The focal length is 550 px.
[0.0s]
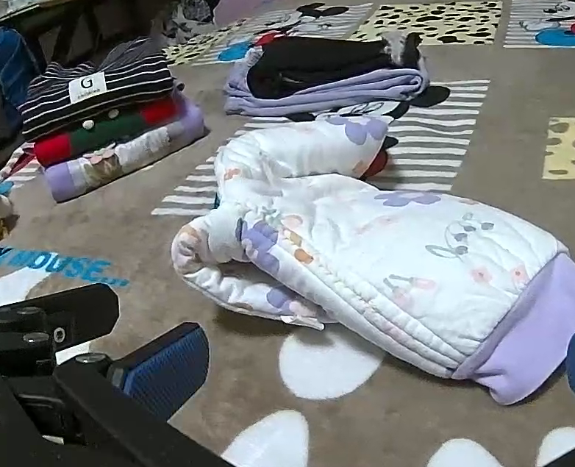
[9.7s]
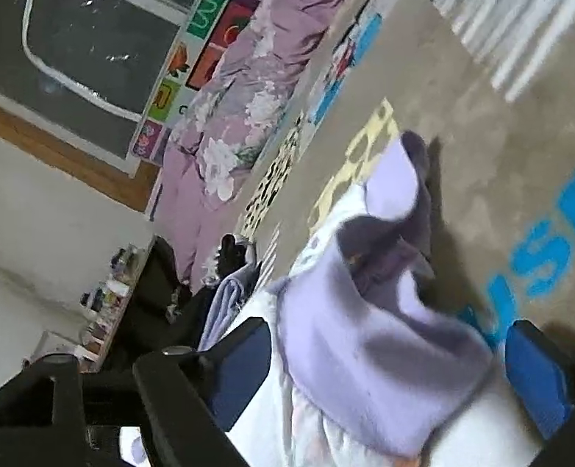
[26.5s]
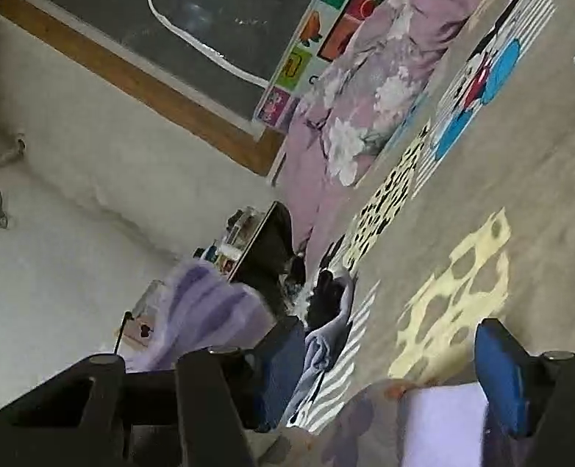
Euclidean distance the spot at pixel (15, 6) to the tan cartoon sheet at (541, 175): 2.557 meters
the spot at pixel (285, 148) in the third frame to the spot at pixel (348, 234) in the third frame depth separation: 0.914 meters
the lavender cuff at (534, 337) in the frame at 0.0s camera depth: 0.292 meters
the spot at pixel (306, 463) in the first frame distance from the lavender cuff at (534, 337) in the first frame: 0.153 meters
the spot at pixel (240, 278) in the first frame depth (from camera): 0.374 meters
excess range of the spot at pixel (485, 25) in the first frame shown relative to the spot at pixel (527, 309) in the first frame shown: 0.556 meters
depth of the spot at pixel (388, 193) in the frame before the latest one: 0.279 meters
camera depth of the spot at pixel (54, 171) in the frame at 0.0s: 0.633 meters
